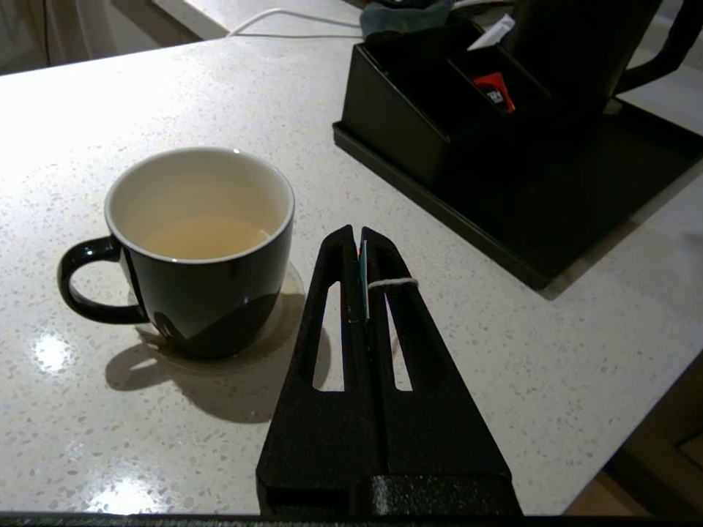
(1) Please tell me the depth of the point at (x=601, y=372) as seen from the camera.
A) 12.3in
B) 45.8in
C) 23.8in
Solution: A)
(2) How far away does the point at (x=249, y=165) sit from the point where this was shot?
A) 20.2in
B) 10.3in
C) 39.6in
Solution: B)
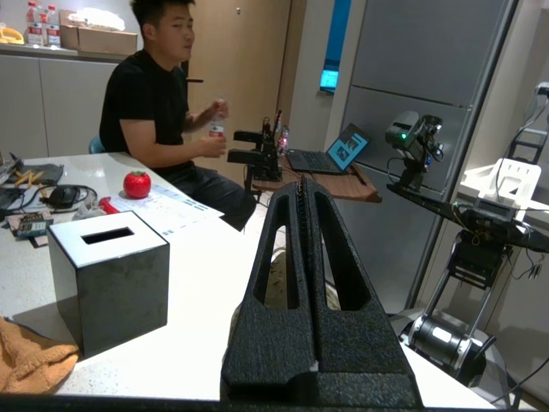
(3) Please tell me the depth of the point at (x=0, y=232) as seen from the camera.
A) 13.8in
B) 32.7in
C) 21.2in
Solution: B)
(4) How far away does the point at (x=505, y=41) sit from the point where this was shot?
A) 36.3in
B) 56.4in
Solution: B)
